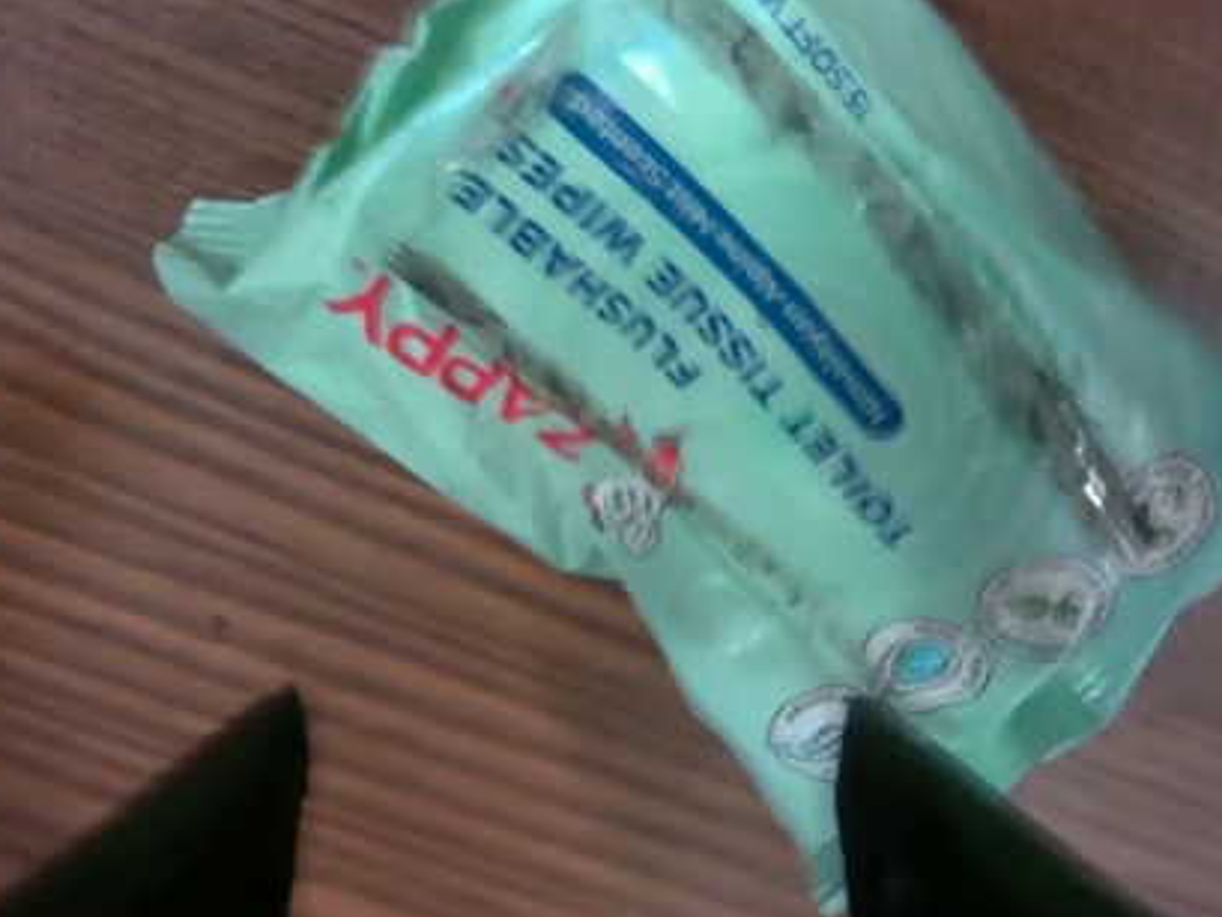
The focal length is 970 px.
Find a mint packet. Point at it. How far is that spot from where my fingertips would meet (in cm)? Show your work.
Where the fingertips would meet: at (568, 741), depth ≈ 9.5 cm
Mint packet: at (682, 270), depth ≈ 9.6 cm
Forward = object depth − fingertip depth = 9.6 − 9.5 = 0.1 cm
Right of the fingertips ≈ 1.1 cm
Down from the fingertips ≈ -4.6 cm
Straight-line distance = √(forward² + right² + down²) = √(0.1² + 1.1² + (-4.6)²) = 4.7 cm
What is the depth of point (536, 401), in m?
0.101
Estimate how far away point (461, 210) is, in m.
0.096
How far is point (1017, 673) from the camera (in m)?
0.112
